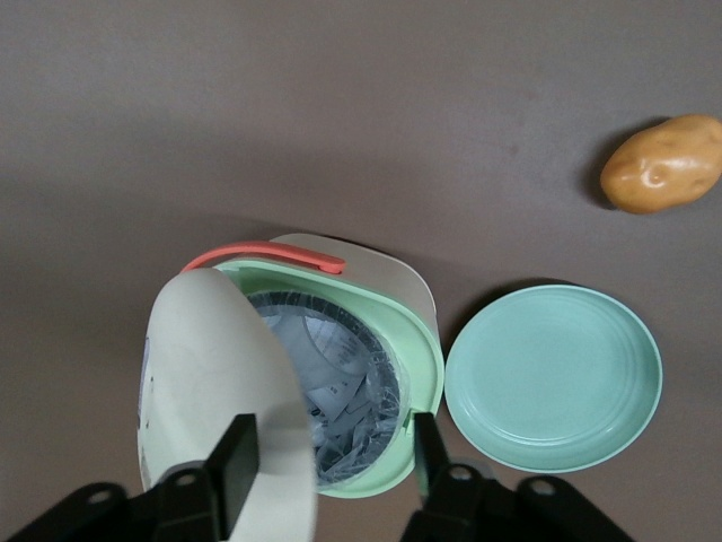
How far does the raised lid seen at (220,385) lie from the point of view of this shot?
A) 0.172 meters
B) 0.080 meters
A
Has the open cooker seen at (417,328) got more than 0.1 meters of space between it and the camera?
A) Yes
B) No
A
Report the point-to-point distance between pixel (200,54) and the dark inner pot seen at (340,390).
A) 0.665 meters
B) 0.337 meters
B
